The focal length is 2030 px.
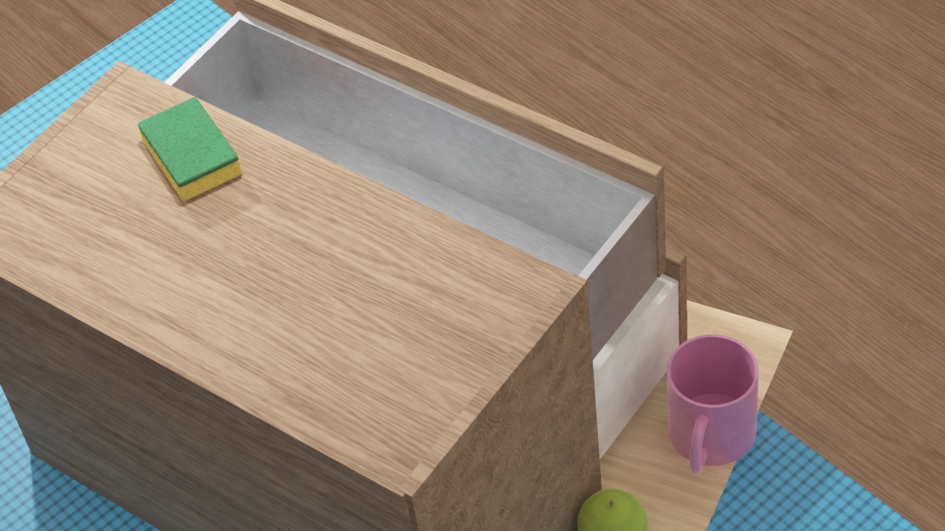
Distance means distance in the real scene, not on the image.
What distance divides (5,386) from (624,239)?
59.4 centimetres

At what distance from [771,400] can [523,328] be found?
3.709 ft

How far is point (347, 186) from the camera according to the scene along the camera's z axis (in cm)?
171.1

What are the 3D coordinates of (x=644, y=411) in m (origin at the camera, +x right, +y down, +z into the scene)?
(0.163, 0.138, 1.926)

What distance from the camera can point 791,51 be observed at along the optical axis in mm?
3069

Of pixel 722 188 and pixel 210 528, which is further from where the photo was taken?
pixel 722 188

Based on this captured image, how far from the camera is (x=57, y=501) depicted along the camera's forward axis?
1.919 meters

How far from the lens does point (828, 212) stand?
286.0 cm

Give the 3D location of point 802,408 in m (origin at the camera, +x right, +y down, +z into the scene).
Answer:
(0.432, 0.187, 2.651)

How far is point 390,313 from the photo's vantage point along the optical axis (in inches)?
63.72

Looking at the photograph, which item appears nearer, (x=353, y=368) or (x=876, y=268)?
(x=353, y=368)

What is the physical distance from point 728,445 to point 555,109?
1249 mm

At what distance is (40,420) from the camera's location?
1.870 metres

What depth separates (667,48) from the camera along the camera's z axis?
10.162 feet

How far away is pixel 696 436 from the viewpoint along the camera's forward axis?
1808 millimetres

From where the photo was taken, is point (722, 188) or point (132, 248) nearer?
point (132, 248)

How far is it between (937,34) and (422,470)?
1.788m
